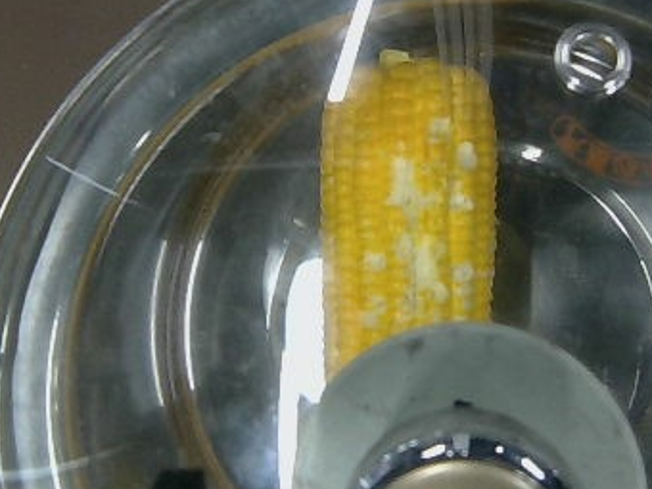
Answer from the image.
> Find the left/right offset of the lid at <549, 123> relative to the tips of the gripper. I need it in cm. Leave out the unit. Positive means right.
+3.4
> Find the left/right offset of the corn at <409, 140> relative to the tips of the gripper. I need it in cm. Leave out the unit. Use signs: + is right.
-1.1
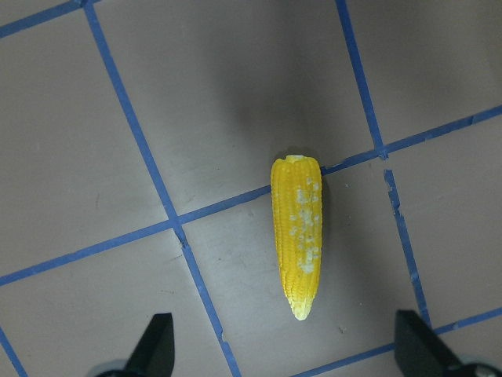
> Find the left/right offset of the corn at <295, 177> relative to the tips of the gripper. I need it in cm. Leave out the unit. Positive means right.
+2.7
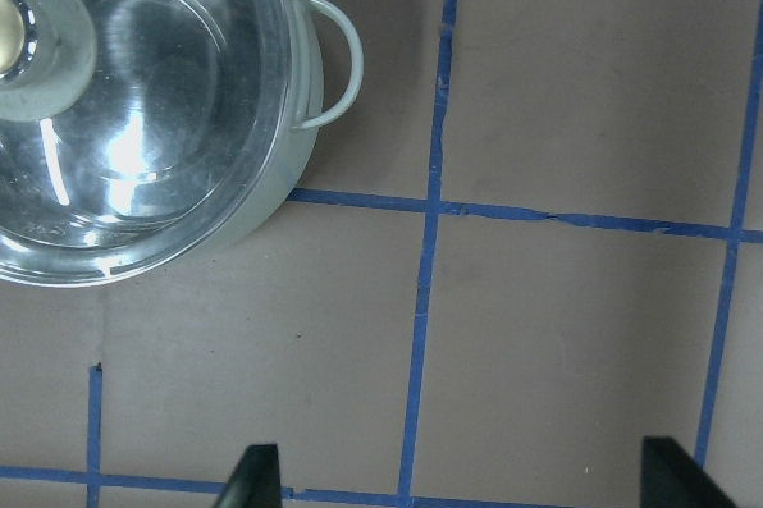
> Find the left/right offset of the lid at <146, 42> relative to the tips of the gripper. I need it in cm. Leave out the unit. Use signs: + is right.
-18.9
